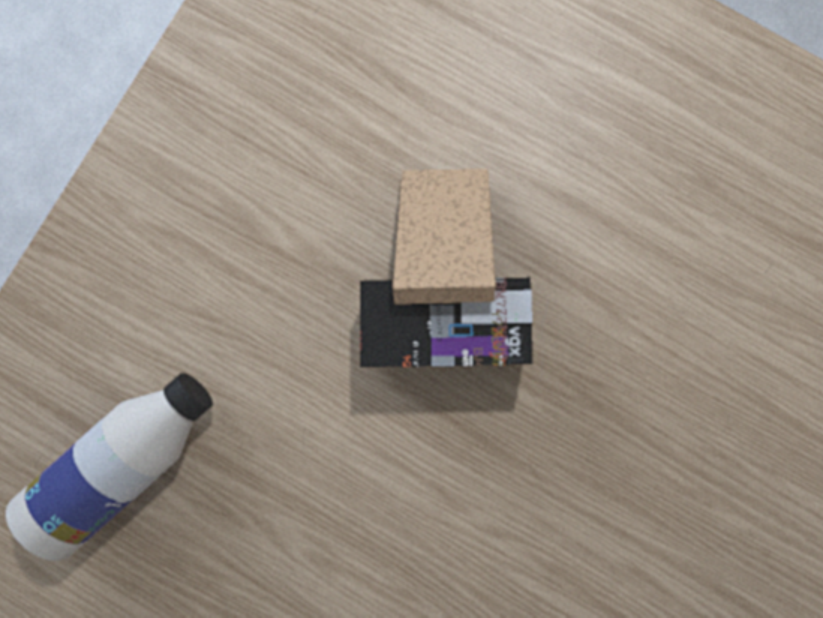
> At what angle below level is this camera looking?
86 deg.
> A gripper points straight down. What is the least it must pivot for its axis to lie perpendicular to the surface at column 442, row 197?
41 deg.
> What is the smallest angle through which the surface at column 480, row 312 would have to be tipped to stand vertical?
90 deg.
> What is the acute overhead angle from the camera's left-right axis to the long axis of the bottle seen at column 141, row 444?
42 deg.
